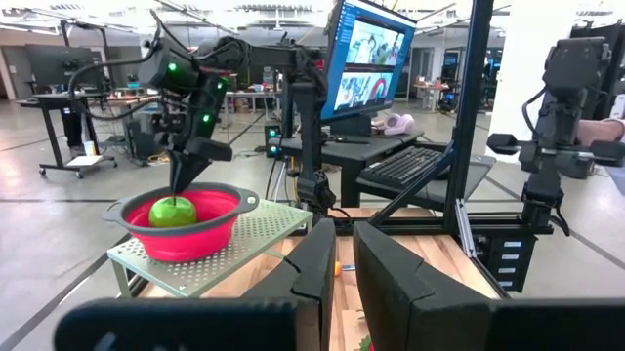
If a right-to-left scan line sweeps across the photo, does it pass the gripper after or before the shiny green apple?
Before.
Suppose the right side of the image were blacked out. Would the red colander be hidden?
No.
